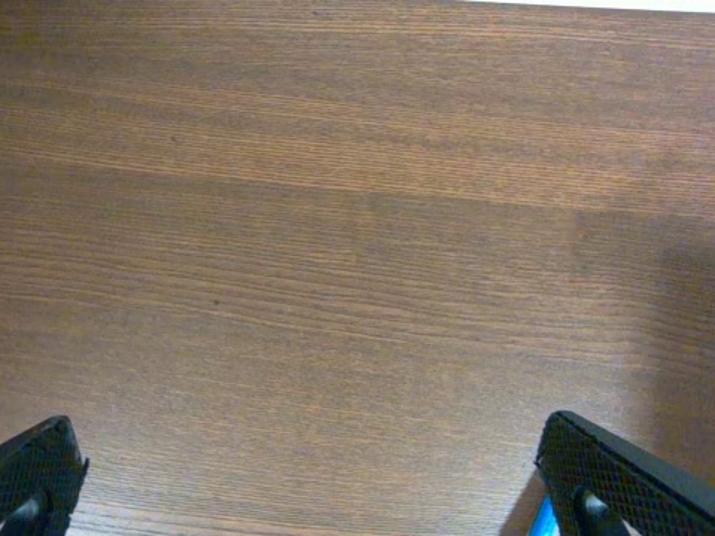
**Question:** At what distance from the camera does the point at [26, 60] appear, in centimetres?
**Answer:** Approximately 36.7 cm.

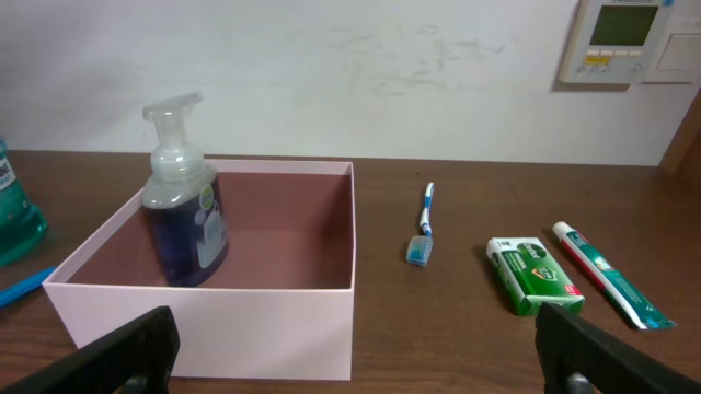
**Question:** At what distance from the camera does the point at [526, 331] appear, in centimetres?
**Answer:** Approximately 30.3 cm.

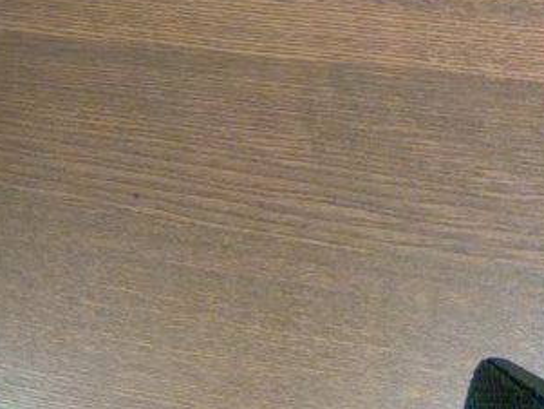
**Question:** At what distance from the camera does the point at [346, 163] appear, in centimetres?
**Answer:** Approximately 34.5 cm.

